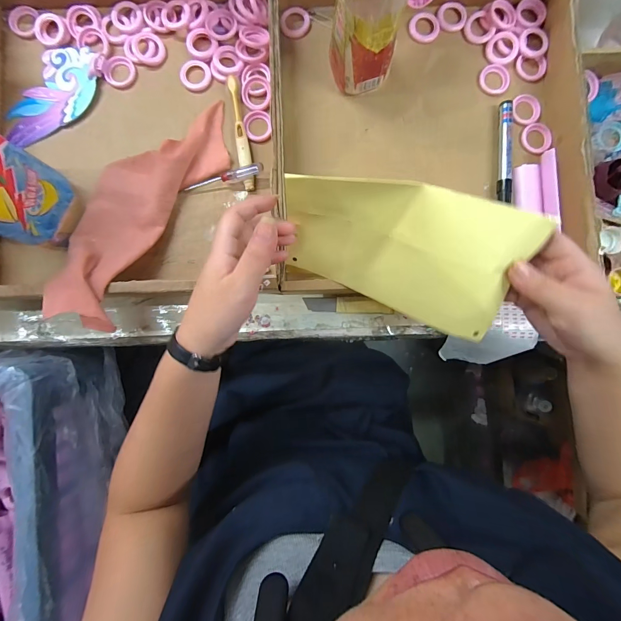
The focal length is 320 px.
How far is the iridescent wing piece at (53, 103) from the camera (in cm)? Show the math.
Opposite edges: (85, 47), (24, 148)
Actual size across the view ≈ 14.3 cm
Apparent size = √((85 − 24)² + (148 − 47)²) = 118 px
Depth = focal length × actual size ÷ apparent size = 320 × 14.3 ÷ 118 = 38.8 cm
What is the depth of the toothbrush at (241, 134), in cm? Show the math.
Opposite edges: (233, 76), (249, 192)
Actual size across the view ≈ 14.1 cm
Apparent size = √((249 − 233)² + (192 − 76)²) = 117 px
Depth = focal length × actual size ÷ apparent size = 320 × 14.1 ÷ 117 = 38.6 cm
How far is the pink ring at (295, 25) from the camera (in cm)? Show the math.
Opposite edges: (295, 6), (295, 39)
Actual size across the view ≈ 4.0 cm
Apparent size = 39 − 6 = 33 px
Depth = focal length × actual size ÷ apparent size = 320 × 4.0 ÷ 33 = 38.8 cm
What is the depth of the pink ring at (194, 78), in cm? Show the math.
Opposite edges: (196, 59), (196, 93)
Actual size across the view ≈ 4.1 cm
Apparent size = 93 − 59 = 34 px
Depth = focal length × actual size ÷ apparent size = 320 × 4.1 ÷ 34 = 38.6 cm
